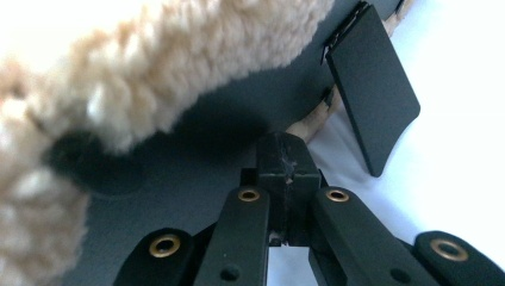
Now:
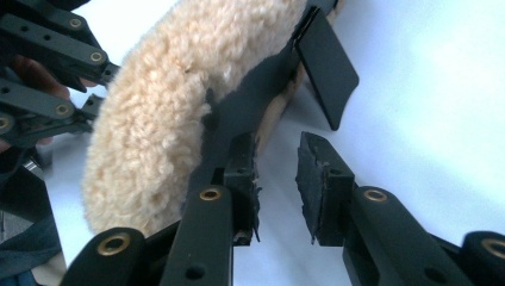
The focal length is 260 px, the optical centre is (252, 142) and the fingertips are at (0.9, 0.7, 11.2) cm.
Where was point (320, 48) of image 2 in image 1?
[366, 63]
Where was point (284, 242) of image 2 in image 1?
out of view
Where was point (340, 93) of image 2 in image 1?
[388, 128]
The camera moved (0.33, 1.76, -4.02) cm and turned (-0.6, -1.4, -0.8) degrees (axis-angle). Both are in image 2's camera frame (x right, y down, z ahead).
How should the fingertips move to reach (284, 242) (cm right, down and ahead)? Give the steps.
In image 1: out of view, so can't triangulate
Depth by eye ≈ 15.3 cm
Right of the camera = (x − centre x) × depth ÷ focal length = (284 − 252) × 15.3 ÷ 260 = 1.9 cm
Down from the camera = (y − centre y) × depth ÷ focal length = (242 − 142) × 15.3 ÷ 260 = 5.9 cm
From the fingertips = (right, down, depth) − fingertips = (1.9, 5.9, 15.3) − (0.9, 0.7, 11.2) = (1.0, 5.2, 4.1) cm
Would the fingertips close on that exact spot? no
